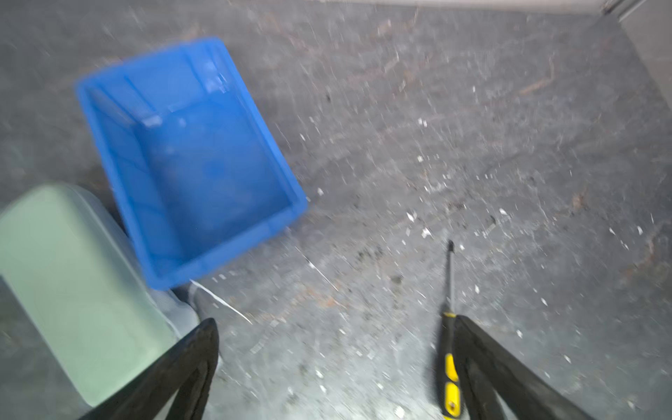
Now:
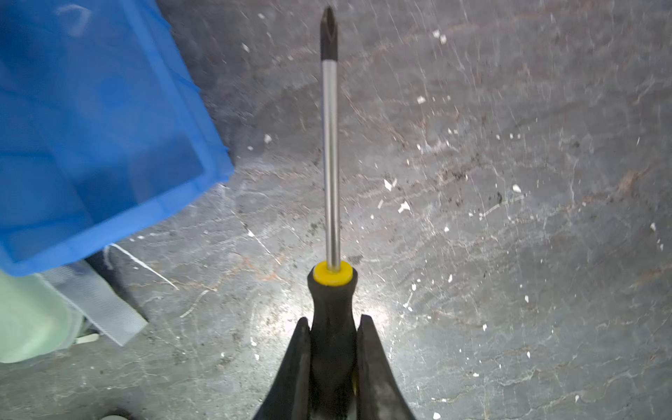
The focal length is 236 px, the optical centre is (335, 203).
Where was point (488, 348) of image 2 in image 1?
[529, 355]
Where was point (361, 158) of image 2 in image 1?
[388, 199]
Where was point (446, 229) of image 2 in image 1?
[462, 247]
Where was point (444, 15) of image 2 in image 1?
[422, 111]
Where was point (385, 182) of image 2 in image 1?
[408, 215]
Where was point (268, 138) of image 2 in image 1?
[321, 191]
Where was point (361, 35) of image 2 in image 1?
[374, 126]
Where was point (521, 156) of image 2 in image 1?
[497, 189]
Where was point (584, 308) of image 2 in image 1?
[593, 304]
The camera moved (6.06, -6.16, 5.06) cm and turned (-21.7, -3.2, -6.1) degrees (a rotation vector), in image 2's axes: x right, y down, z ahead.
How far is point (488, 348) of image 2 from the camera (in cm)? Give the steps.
Match in image 1: (529, 355)
Lens distortion: small, but non-square pixels can throw off triangulation
Estimated depth: about 23.1 cm
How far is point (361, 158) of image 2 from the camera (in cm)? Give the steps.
Match in image 1: (388, 199)
Lens distortion: small
Corrected for the turn = (388, 199) rotated by (21.7, 3.2, 6.1) degrees = (412, 111)
Disparity in x = 412 - 361 = 51 px
Pixels from centre = 412 - 335 = 77 px
Depth = (focal length * move right - pixels from centre * move ahead) / disparity = (236 * 6.06 - 77 * 5.06) / 51 = (1430.16 - 389.62) / 51 = 1040.54 / 51 = 20.4 cm
